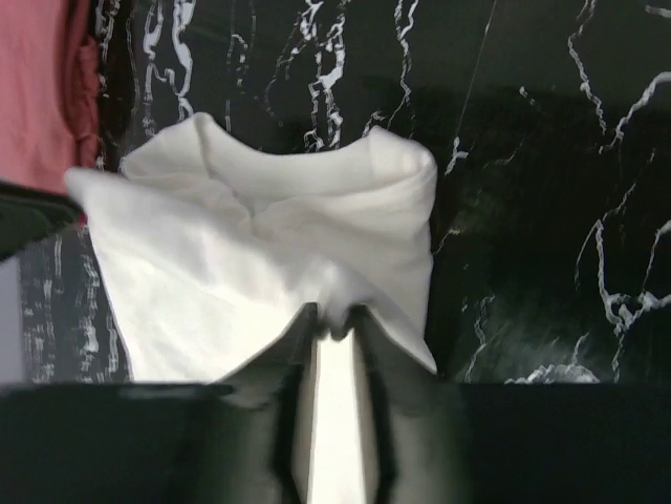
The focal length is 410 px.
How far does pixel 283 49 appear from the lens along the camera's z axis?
0.760 feet

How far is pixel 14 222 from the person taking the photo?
0.777ft

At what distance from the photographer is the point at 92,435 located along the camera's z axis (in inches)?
1.25

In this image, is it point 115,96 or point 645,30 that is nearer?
point 645,30

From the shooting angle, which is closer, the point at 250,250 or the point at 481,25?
the point at 481,25

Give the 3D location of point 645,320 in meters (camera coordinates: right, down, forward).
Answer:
(0.111, 0.023, 0.147)

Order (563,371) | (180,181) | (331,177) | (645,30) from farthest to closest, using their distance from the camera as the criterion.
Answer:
(180,181) > (331,177) > (563,371) > (645,30)

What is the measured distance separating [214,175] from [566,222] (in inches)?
8.20

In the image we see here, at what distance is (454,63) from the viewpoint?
0.175 metres

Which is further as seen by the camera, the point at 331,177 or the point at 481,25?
the point at 331,177

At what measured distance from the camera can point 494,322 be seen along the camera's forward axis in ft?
0.593

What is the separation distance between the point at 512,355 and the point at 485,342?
1.2cm

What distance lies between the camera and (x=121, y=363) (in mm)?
419

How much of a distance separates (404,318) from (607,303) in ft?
0.254

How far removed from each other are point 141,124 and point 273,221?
18.5 cm

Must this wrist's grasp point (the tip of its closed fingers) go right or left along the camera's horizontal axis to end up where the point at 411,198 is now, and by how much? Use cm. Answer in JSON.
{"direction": "right", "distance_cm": 3.3}

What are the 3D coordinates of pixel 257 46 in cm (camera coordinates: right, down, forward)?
(-4.9, -12.5, 24.3)

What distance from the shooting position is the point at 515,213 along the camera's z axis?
0.555ft

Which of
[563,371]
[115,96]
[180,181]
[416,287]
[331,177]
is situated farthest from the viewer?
[115,96]

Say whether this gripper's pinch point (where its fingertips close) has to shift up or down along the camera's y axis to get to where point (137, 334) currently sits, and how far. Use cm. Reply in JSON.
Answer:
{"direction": "down", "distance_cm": 3.8}

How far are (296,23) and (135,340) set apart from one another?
0.245 meters

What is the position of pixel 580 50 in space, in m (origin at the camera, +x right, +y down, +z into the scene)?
(0.087, -0.075, 0.148)

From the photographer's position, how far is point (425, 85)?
185 millimetres

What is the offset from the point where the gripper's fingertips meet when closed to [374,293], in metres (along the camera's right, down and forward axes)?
(0.016, -0.005, 0.015)

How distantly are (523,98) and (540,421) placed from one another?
16.0cm

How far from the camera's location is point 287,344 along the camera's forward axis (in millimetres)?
101

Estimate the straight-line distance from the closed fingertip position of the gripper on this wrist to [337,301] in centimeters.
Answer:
0.6
